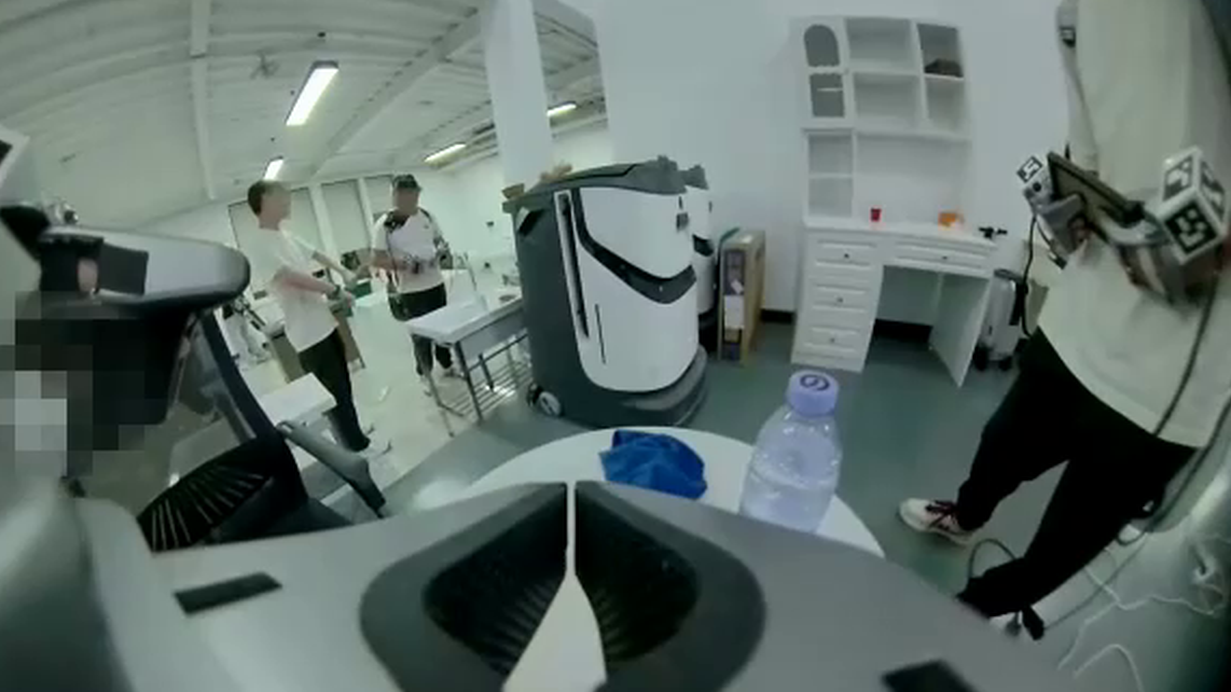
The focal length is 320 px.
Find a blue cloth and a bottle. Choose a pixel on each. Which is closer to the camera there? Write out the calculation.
Blue cloth: pixel (656, 462), depth: about 32.3 cm
Bottle: pixel (796, 464), depth: about 17.4 cm
Depths: 17.4 < 32.3
Answer: bottle
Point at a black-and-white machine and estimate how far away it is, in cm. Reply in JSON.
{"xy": [604, 240], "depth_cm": 107.0}
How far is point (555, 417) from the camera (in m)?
1.522
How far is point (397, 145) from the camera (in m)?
4.720
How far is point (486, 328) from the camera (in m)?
1.563
